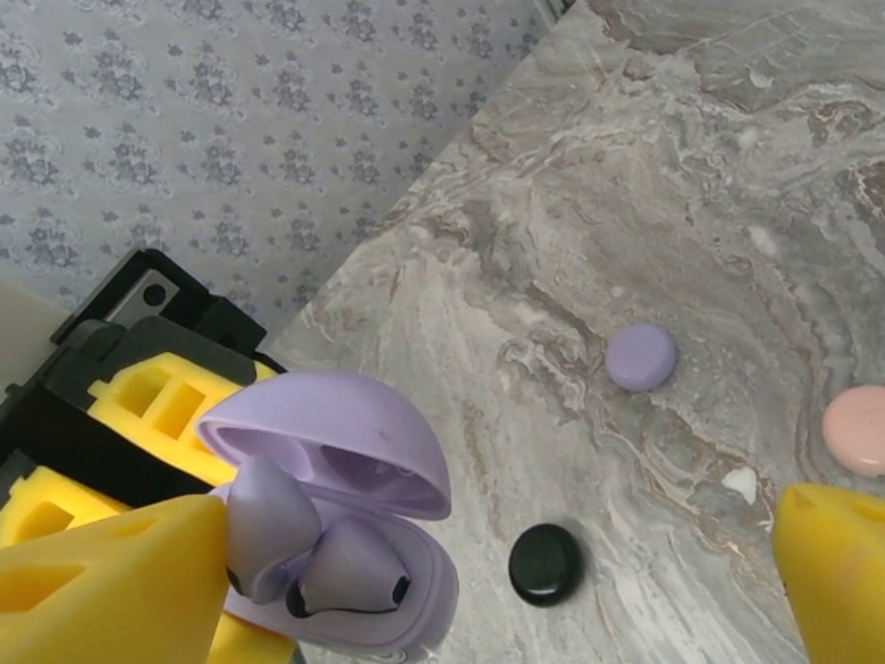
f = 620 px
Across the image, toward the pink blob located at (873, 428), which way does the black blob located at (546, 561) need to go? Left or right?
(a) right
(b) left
(a) right

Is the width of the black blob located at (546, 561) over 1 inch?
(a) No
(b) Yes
(b) Yes

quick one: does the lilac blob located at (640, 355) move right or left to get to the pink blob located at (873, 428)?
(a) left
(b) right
(b) right

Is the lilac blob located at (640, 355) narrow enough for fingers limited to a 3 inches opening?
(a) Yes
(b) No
(a) Yes

